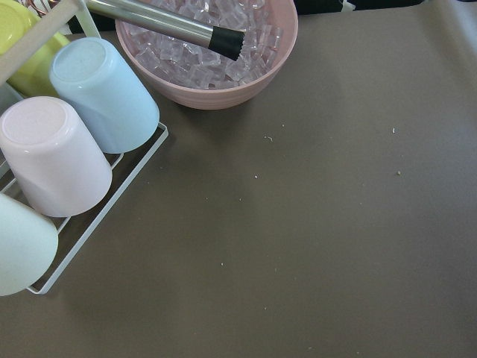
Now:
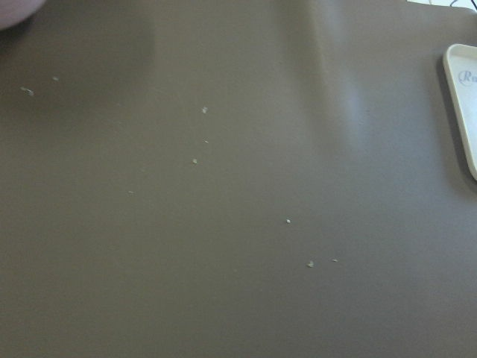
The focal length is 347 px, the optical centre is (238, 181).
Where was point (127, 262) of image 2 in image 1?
[373, 256]
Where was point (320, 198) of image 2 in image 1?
out of view
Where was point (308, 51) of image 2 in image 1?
[462, 63]
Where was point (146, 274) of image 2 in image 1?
[388, 264]
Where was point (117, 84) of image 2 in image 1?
[326, 121]
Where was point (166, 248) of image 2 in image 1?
[397, 243]
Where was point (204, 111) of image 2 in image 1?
[394, 131]
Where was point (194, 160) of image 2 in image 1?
[398, 172]
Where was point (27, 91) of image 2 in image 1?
[268, 138]
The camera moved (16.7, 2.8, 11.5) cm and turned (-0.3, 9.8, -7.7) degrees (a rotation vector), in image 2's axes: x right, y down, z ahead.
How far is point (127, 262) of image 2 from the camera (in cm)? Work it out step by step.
Match in image 1: (373, 256)
Lens distortion: small
Without the rotation = (373, 256) rotated by (0.3, -9.8, 7.7) degrees = (298, 263)
Parallax in x = 298 - 127 = 171 px
Pixels from centre = 298 - 238 = 60 px
Depth = (focal length * move right - pixels from centre * move ahead) / parallax = (347 * 16.7 - 60 * 11.5) / 171 = (5794.9 - 690) / 171 = 5104.9 / 171 = 29.9 cm
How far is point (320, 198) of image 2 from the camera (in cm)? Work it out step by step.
Match in image 1: out of view, so can't triangulate
Estimated depth ≈ 37.3 cm
